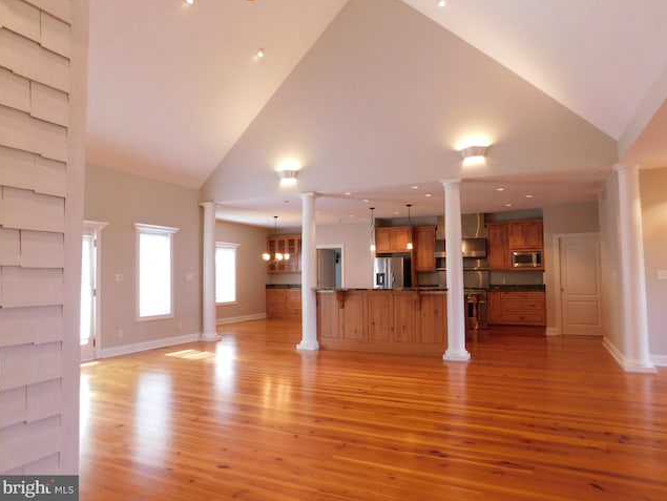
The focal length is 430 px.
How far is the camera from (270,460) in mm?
2882

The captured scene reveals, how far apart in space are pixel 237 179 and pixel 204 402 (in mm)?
4836

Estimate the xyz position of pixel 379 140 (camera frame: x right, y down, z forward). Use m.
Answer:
(0.73, -1.75, 6.82)

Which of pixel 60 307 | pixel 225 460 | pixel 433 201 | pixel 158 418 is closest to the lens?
pixel 60 307

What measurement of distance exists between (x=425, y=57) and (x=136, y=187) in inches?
202

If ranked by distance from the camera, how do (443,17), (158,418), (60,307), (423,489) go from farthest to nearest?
(443,17)
(158,418)
(423,489)
(60,307)

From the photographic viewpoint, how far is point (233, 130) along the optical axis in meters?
7.66

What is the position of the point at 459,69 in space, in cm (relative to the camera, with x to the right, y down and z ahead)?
(177, -254, 605)

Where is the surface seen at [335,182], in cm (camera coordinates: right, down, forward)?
(3, -115, 721)

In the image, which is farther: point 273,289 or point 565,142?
point 273,289

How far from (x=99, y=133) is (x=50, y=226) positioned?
5753mm

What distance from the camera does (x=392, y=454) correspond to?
9.71 ft

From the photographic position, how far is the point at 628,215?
5.53m

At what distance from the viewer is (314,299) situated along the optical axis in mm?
7321

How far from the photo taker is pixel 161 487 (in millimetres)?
2528

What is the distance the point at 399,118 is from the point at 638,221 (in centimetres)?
349

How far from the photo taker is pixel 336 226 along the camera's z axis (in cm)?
1188

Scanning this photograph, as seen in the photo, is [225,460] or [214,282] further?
[214,282]

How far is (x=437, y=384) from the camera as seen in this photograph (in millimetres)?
4816

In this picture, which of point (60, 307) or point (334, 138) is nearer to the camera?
point (60, 307)

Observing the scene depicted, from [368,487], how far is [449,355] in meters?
4.00

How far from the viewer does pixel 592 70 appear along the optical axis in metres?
4.45

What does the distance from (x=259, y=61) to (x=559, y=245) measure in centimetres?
665
